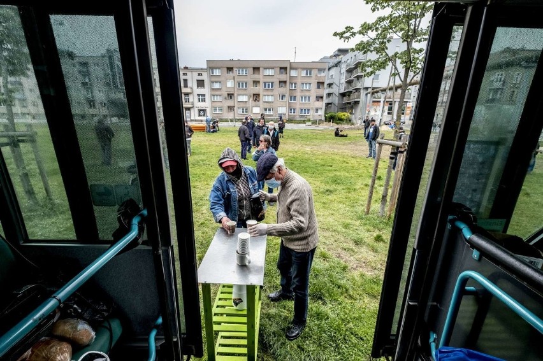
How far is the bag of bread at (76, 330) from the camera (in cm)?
164.0
